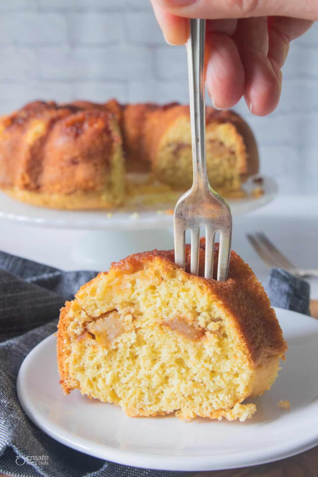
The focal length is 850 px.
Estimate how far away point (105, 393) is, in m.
0.378
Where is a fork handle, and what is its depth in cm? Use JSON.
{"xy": [197, 100], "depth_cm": 36.1}
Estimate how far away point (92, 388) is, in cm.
38.0
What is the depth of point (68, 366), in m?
0.381
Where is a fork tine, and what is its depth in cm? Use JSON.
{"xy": [209, 252], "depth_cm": 37.4}
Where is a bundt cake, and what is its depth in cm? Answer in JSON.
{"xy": [171, 339], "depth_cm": 37.2}
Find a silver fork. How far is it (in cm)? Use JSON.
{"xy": [200, 189], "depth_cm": 37.3}
